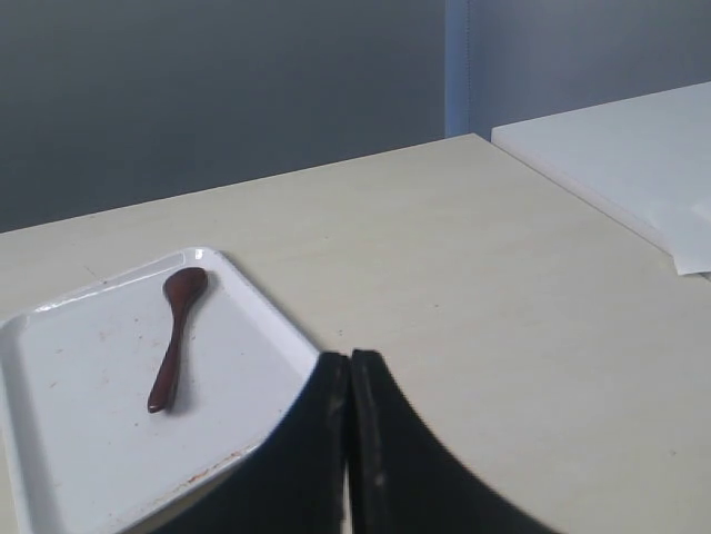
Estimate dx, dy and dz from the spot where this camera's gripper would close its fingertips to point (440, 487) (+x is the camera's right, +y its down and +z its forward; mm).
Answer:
(11, -2, -51)

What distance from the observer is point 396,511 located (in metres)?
0.063

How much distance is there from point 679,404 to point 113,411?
354 mm

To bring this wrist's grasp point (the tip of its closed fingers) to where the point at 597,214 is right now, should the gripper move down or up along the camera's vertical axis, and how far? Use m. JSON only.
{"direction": "up", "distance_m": 0.060}

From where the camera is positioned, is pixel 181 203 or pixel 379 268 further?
pixel 181 203

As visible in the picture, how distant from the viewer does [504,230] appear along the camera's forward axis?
1.657 feet

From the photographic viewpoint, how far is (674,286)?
1.361ft

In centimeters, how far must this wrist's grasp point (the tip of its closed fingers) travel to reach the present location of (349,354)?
27.5

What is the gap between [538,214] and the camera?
1.721 ft

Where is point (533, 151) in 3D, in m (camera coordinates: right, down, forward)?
(0.205, -0.106, 0.627)

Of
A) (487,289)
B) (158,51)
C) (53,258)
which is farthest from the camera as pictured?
(158,51)

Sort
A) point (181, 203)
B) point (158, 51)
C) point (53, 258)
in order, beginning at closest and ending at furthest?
1. point (53, 258)
2. point (181, 203)
3. point (158, 51)

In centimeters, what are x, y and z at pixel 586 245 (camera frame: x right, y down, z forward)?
(19.9, 0.1, 47.2)

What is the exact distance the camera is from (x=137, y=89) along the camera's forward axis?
2.681 feet

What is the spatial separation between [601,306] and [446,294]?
11.3cm

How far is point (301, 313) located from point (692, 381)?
270 mm

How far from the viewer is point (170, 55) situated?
80.9cm

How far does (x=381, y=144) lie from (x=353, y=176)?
14.24 inches

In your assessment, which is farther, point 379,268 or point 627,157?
point 627,157

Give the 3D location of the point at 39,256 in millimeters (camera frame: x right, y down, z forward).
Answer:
(-321, 12, 564)

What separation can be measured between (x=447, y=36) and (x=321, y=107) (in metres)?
0.248

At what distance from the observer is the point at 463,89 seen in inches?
39.18

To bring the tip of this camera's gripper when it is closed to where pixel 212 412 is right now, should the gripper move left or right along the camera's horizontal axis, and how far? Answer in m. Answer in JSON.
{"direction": "left", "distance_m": 0.091}

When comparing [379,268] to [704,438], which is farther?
[379,268]

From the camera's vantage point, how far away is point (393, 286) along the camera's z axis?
1.487 ft

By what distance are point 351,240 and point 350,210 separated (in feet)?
0.198

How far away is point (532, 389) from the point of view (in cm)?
34.7
